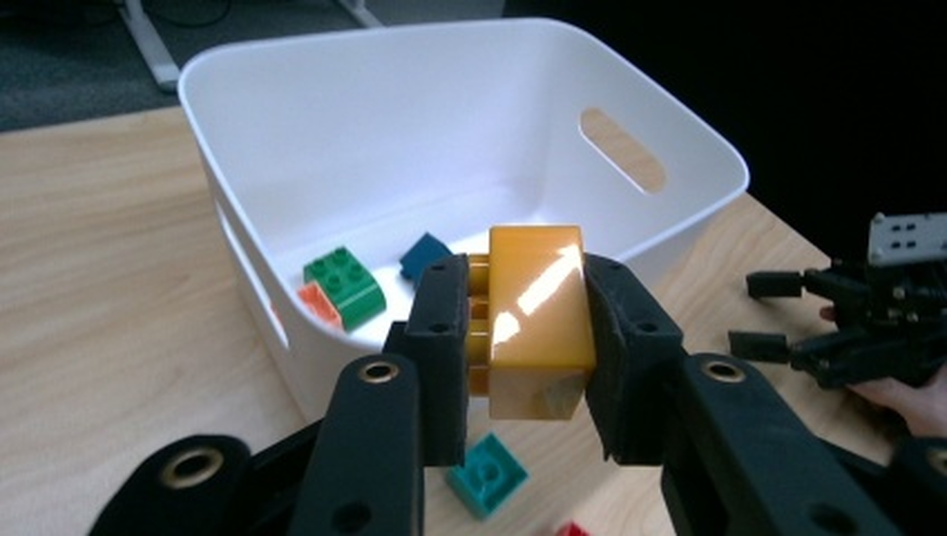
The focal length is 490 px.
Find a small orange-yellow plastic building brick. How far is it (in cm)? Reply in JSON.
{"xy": [530, 345], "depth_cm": 9.1}
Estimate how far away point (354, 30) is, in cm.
180.3
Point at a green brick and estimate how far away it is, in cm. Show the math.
Position in the image: (347, 282)
Opposite edges: (321, 257), (371, 315)
Size in the image = √((371 − 321)² + (315 − 257)²) = 77 px
Physical size ≈ 4.8 cm
Distance from the camera = focal length × physical size ÷ size in the image = 490 × 4.8 ÷ 77 = 30.5 cm
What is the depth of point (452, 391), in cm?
7.9
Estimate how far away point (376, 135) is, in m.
0.313
